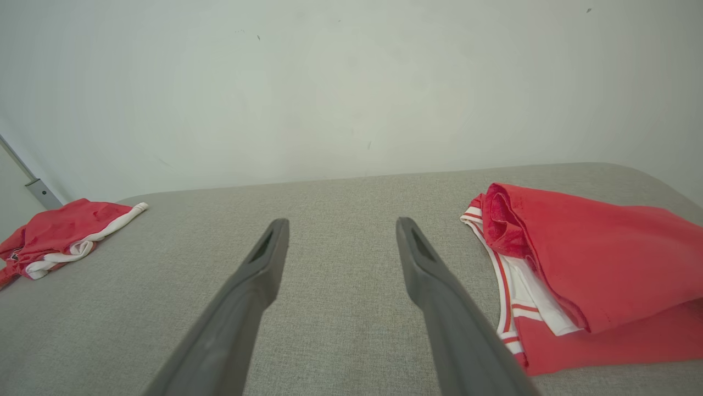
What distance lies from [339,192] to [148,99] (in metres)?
0.54

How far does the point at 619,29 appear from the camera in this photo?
1.309 feet

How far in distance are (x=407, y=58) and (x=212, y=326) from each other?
0.52m

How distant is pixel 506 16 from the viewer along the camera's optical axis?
1.383 ft

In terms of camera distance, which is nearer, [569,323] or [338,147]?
[569,323]

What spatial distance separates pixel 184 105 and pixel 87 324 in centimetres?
48.7

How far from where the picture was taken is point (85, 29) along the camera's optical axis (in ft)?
1.82

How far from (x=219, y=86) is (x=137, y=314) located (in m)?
0.47

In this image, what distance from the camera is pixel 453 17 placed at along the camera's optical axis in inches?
17.14

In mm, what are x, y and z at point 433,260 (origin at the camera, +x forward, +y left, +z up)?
(86, -26, -21)

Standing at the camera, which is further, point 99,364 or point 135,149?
point 135,149

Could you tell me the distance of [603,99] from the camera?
455 millimetres

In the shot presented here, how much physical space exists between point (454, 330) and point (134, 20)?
2.510 feet

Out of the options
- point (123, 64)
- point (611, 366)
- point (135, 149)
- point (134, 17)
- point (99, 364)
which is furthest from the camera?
point (135, 149)

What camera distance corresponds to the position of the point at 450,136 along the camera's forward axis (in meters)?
0.54

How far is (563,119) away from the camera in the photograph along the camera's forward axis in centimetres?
48.5

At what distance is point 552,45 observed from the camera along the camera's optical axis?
0.43 meters

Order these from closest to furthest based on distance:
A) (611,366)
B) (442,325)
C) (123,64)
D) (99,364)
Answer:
(442,325)
(611,366)
(99,364)
(123,64)

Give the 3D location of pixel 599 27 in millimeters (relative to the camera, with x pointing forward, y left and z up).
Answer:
(403, -394, 267)

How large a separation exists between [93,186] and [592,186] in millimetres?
1226

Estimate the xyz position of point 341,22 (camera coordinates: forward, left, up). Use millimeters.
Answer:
(468, 15, 304)

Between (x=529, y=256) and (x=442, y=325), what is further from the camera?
(x=529, y=256)

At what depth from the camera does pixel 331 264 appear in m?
0.29
